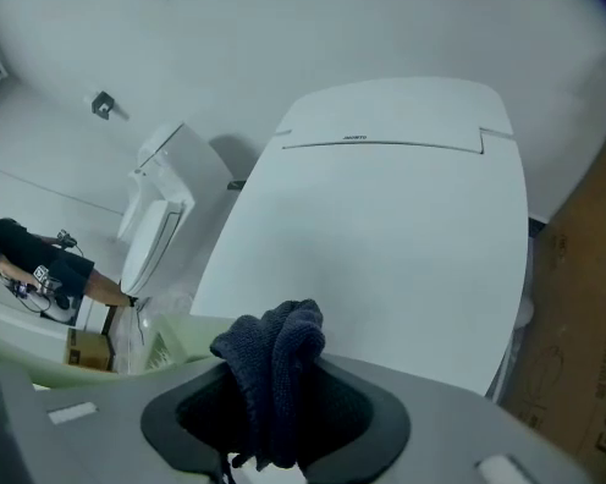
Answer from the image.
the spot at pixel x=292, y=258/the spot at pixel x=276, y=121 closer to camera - The spot at pixel x=292, y=258
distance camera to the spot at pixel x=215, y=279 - 10.4 in
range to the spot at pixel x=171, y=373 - 2.2 in
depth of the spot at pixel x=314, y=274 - 7.8 in
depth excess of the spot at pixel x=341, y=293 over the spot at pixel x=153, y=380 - 5.1 in
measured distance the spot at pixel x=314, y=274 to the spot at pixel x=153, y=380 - 6.6 in
